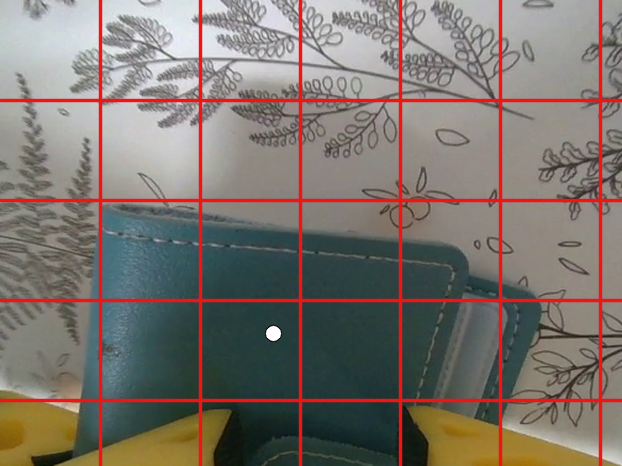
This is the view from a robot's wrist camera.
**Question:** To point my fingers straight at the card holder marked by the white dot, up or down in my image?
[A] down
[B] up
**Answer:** B

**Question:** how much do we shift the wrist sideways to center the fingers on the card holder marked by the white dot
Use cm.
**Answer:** left 0.9 centimetres

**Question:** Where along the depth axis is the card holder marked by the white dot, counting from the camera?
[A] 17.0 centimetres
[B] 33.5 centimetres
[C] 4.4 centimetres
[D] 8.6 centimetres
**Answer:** D

